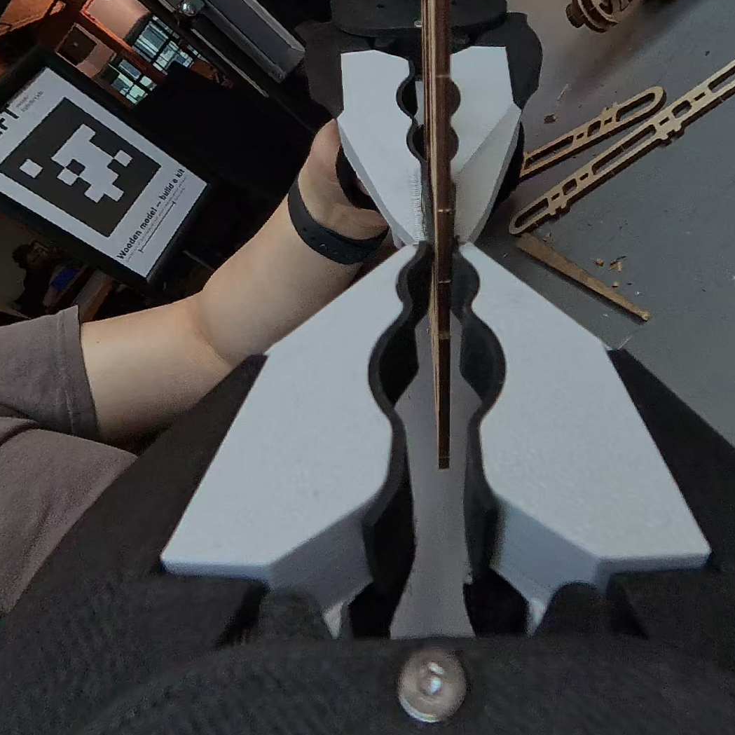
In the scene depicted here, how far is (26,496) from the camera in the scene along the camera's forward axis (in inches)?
14.32

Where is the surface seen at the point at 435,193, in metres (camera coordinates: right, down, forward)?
(0.017, -0.042, 0.128)

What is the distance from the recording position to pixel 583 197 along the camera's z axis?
241mm

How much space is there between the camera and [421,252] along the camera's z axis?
0.403 feet

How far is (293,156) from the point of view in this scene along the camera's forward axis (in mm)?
1384

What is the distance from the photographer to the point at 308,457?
8.1 centimetres

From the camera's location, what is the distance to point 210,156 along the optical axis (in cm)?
127.8

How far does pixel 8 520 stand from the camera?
1.154 ft

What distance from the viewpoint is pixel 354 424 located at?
0.084 meters

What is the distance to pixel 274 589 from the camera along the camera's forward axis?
0.068 m

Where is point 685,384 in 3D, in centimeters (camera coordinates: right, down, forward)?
(9.5, 0.4, 15.8)

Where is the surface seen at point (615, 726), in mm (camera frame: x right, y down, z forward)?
(21, 30, 50)
